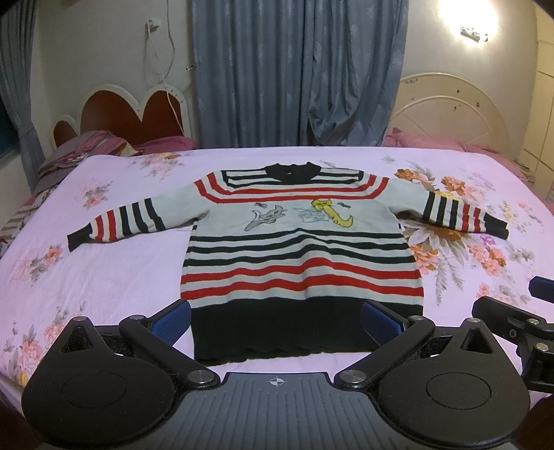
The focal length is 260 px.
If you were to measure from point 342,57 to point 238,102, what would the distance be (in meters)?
0.79

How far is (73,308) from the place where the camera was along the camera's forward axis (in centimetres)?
37.1

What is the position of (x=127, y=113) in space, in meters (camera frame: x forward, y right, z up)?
(1.593, -1.176, 0.989)

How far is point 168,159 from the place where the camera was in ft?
2.64

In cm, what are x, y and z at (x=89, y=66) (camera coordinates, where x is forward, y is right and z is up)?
(131.2, -155.4, 142.9)

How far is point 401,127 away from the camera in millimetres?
1727

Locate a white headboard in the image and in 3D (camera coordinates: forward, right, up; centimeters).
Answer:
(449, 114), at (160.4, 142.7, 104.1)

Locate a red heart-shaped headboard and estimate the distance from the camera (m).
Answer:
[131,114], 1.601 m

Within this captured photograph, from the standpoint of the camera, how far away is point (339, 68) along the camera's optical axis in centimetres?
142.3

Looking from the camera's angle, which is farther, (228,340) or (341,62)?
(341,62)

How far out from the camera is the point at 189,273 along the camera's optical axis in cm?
42.7

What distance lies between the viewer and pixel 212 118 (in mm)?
1675

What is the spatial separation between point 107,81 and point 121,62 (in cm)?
20.3

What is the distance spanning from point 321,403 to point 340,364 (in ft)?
0.96

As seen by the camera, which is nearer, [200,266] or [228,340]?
[228,340]

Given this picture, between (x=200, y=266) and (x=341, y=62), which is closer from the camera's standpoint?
(x=200, y=266)

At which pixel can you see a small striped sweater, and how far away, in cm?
(297,256), 44.8 cm

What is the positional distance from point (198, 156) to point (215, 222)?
1.268 feet

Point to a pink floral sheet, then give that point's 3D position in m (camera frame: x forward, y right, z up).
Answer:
(104, 277), at (0.427, -0.348, -0.075)

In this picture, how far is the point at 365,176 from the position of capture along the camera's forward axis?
0.68 metres

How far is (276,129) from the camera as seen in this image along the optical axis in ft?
5.71
